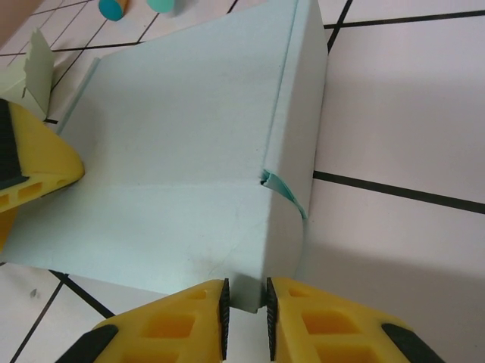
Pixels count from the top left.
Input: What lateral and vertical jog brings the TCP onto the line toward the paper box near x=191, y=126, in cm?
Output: Left 2.4 centimetres and up 3.8 centimetres.
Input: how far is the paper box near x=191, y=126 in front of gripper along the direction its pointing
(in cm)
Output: Around 5.5 centimetres.
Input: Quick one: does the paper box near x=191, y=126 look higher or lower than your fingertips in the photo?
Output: Higher.
